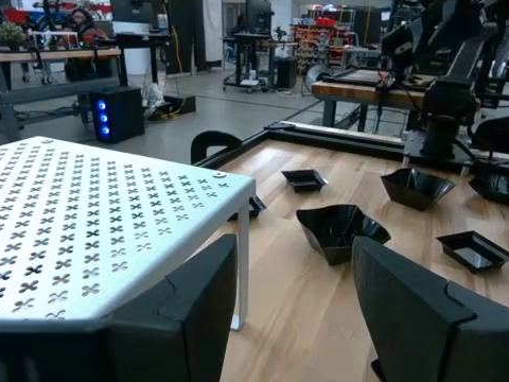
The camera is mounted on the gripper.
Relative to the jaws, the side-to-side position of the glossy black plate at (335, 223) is 0.070 meters to the right.
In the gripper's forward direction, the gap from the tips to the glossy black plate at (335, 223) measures 0.293 meters.
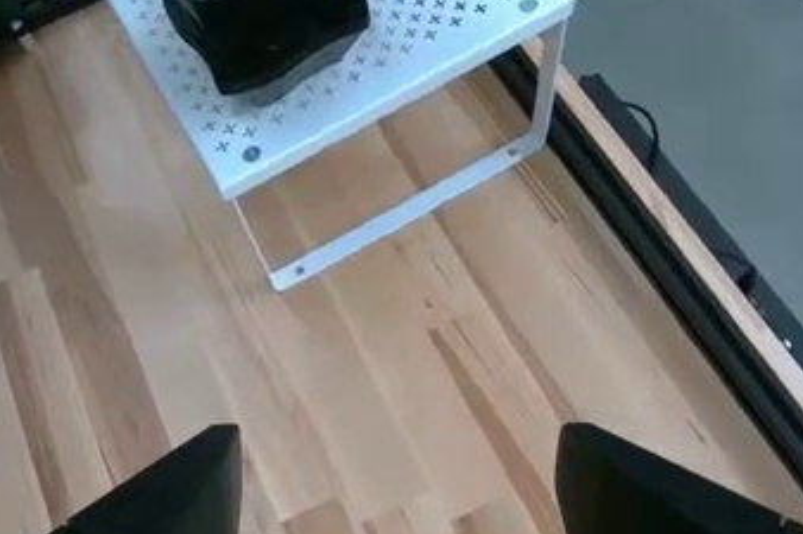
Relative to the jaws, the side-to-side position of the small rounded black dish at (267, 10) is 0.050 meters to the left.
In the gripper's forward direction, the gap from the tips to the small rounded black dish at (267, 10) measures 0.361 meters.
